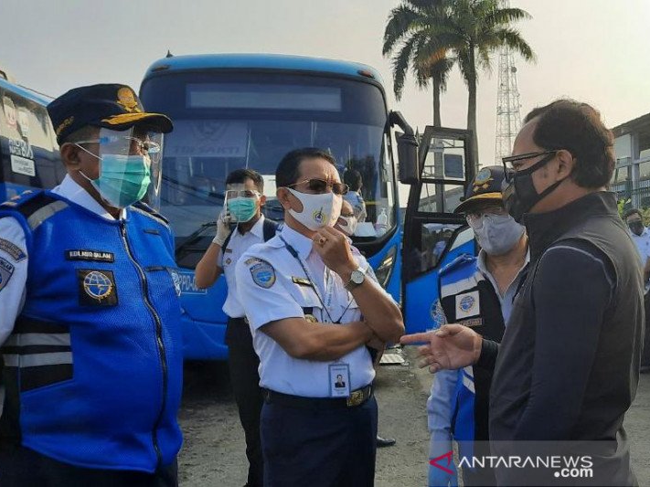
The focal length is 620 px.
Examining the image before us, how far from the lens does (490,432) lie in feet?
5.13

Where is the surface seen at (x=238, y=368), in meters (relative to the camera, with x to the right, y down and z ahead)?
(-0.50, 0.72, 3.54)

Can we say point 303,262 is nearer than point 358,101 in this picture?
Yes

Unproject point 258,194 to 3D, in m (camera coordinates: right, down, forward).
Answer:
(-0.44, -0.32, 4.04)

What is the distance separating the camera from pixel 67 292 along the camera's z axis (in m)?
1.69

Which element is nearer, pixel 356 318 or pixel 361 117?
pixel 356 318

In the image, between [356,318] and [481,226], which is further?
[481,226]

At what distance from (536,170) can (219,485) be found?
3089 millimetres

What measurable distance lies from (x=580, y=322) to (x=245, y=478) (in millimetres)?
3178

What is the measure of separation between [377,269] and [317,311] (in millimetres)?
3687

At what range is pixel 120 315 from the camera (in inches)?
69.8

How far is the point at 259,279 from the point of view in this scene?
2.23m

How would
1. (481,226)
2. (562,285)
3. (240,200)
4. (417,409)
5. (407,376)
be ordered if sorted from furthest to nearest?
(407,376), (417,409), (240,200), (481,226), (562,285)

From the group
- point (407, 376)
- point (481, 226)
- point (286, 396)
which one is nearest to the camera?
point (286, 396)

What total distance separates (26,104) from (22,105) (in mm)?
100

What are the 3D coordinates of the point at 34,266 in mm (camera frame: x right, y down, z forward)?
(-799, 63, 1675)

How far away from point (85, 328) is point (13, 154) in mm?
6942

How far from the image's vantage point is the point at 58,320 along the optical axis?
1.69 m

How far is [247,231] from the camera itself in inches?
154

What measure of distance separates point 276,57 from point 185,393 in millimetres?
3553

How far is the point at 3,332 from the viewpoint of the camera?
1.63m

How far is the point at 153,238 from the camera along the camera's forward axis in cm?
211

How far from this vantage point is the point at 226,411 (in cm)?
561
